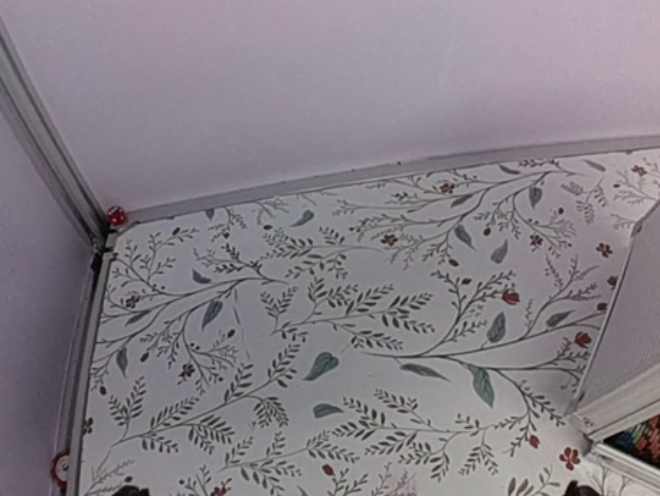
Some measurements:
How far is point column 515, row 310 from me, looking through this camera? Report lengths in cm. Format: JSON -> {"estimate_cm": 40.0}
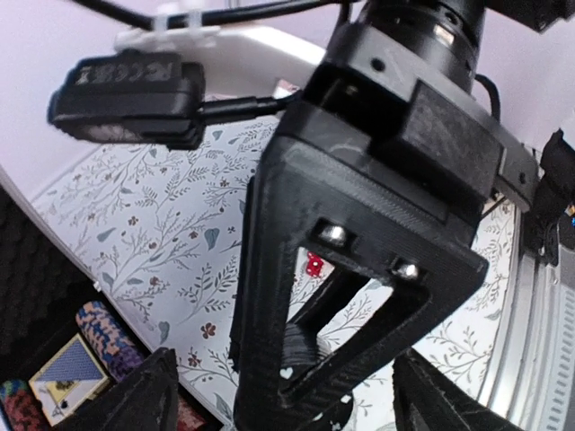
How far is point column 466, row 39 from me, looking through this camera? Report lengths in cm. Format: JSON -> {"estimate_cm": 8.6}
